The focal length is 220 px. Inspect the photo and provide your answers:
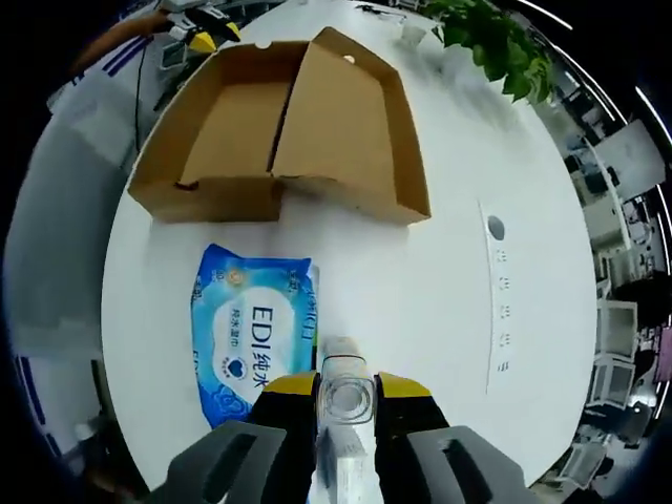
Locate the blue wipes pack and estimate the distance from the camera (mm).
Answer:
(253, 326), 174 mm

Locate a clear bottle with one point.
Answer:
(347, 404)

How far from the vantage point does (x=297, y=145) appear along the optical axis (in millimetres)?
163

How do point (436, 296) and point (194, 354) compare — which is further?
point (436, 296)

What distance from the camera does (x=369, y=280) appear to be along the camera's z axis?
236mm

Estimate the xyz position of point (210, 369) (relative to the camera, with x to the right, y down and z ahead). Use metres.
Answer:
(-0.122, 0.090, 0.159)

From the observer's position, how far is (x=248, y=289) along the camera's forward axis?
17.9cm

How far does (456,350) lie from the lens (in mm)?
240

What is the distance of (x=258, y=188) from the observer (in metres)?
0.157

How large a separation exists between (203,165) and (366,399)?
307 millimetres

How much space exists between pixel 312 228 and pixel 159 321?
0.703 feet

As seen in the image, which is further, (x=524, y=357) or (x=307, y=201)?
(x=524, y=357)

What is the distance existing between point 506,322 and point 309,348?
283 millimetres

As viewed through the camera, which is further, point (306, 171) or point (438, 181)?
point (438, 181)

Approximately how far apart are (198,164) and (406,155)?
0.885ft

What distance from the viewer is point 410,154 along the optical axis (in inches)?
9.38

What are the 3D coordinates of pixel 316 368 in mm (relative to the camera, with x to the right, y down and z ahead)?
(-30, 99, 207)

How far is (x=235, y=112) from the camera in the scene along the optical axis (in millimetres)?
243

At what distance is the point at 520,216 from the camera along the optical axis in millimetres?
309
